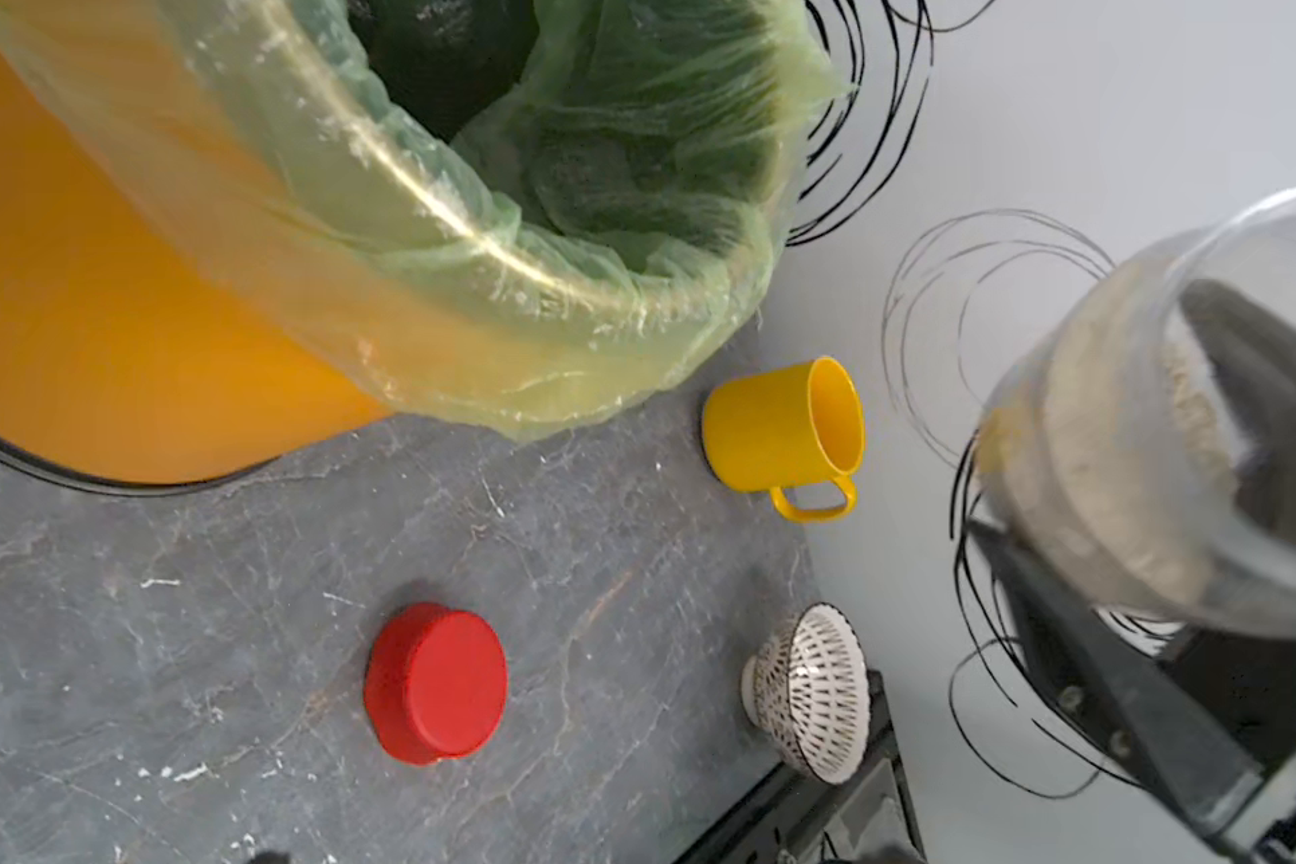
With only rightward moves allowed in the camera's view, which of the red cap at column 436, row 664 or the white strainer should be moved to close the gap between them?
The red cap
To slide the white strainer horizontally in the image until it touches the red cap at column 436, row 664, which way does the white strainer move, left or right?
Left
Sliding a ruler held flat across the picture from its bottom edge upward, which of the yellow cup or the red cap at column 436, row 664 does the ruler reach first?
The red cap
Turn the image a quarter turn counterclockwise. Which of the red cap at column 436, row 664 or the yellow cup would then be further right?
The red cap
